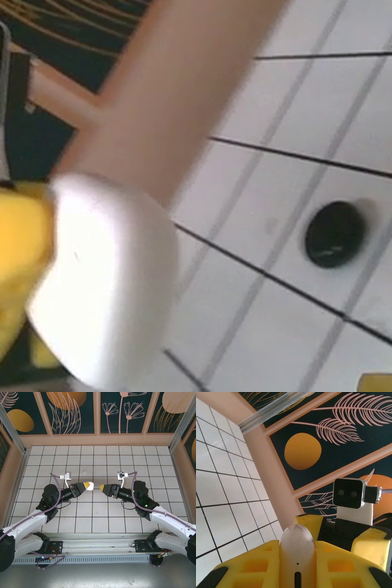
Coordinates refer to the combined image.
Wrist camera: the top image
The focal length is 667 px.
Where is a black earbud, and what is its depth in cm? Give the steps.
Position in the image: (335, 232)
Opposite edges: (310, 260), (359, 211)
Apparent size = sqrt((359 - 310)^2 + (260 - 211)^2) = 69 px
True size: about 4.7 cm
Depth = focal length * true size / apparent size = 667 * 4.7 / 69 = 45.4 cm
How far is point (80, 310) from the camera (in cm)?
14.4
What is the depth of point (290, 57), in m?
0.664
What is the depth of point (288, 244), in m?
0.511
